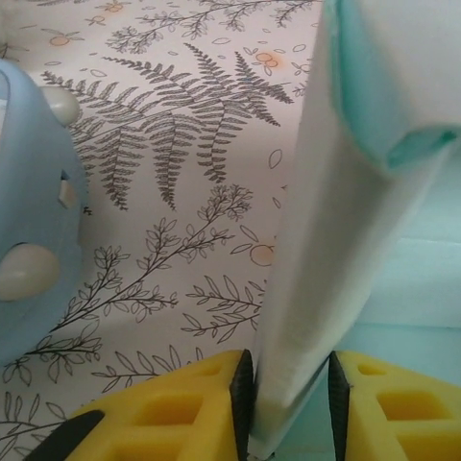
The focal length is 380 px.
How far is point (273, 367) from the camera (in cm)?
7.0
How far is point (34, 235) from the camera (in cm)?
8.8
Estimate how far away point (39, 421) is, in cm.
10.2
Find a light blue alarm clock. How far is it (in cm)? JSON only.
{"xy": [28, 175], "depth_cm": 9.0}
